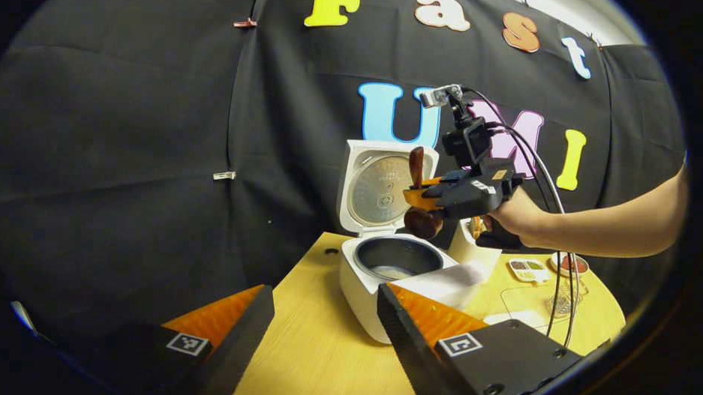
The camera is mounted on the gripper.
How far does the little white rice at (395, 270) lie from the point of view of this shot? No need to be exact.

62 cm

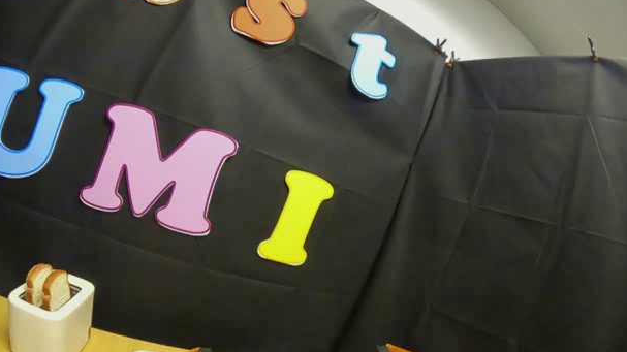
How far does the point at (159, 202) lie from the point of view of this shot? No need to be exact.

78 cm

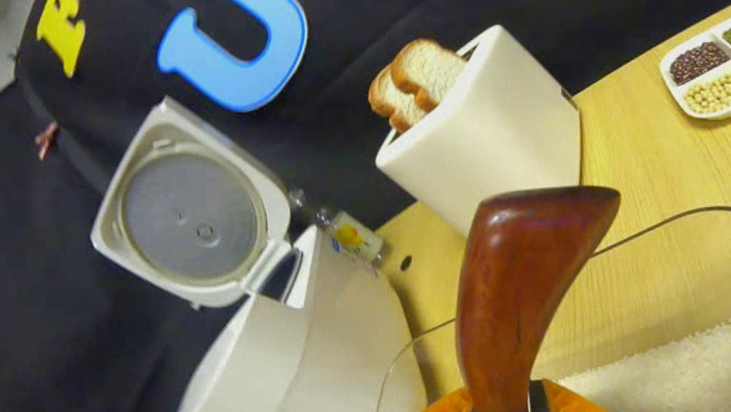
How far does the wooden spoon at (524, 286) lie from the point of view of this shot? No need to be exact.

8 cm

